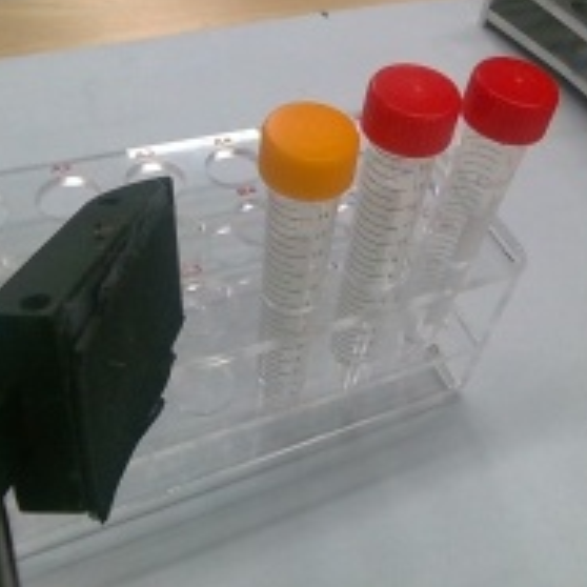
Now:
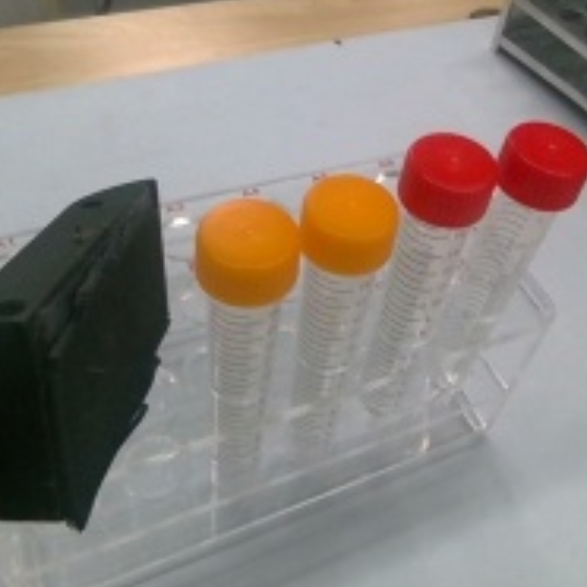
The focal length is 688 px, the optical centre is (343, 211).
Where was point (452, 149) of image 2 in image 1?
[415, 78]
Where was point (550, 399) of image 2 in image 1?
[527, 360]
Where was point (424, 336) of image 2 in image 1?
[393, 279]
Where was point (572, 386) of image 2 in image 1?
[549, 348]
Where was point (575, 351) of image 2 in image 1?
[554, 315]
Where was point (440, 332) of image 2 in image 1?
[409, 277]
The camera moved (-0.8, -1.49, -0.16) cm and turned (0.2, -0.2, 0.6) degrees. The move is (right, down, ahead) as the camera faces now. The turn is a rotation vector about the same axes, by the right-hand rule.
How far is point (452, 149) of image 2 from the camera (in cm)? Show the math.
Match in image 1: (415, 78)
Lens distortion: small
With the camera's turn undone = (415, 78) rotated by (-0.2, 0.2, -0.6) degrees = (416, 80)
Shift in y = 80 - 149 = -69 px
Pixels from centre = 80 - 211 = -131 px
Depth = (focal length · move down - pixels from centre · move ahead) / shift = (688 · (-1.49) - (-131) · (-0.16)) / (-69) = (-1025.12 - 20.96) / (-69) = -1046.08 / (-69) = 15.2 cm
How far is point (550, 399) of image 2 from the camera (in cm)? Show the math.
Match in image 1: (527, 360)
Lens distortion: small
With the camera's turn undone = (527, 360) rotated by (-0.2, 0.2, -0.6) degrees = (531, 361)
Shift in y = 361 - 399 = -38 px
Pixels from centre = 361 - 211 = 150 px
Depth = (focal length · move down - pixels from centre · move ahead) / shift = (688 · (-1.49) - 150 · (-0.16)) / (-38) = (-1025.12 - (-24)) / (-38) = -1001.12 / (-38) = 26.3 cm
